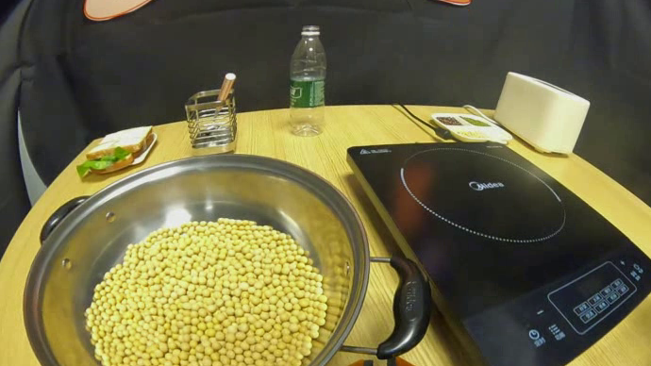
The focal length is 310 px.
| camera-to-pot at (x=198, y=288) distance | 22.4 centimetres. |
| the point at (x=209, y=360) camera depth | 16.3 centimetres. |
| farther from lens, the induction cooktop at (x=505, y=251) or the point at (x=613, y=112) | The point at (x=613, y=112). |
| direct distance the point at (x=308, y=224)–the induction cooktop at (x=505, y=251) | 17.4 centimetres. |
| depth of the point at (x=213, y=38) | 64.8 centimetres. |
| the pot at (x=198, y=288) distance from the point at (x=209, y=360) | 7.5 centimetres. |
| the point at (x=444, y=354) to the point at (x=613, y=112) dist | 104.3 centimetres. |
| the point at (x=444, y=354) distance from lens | 17.6 centimetres. |
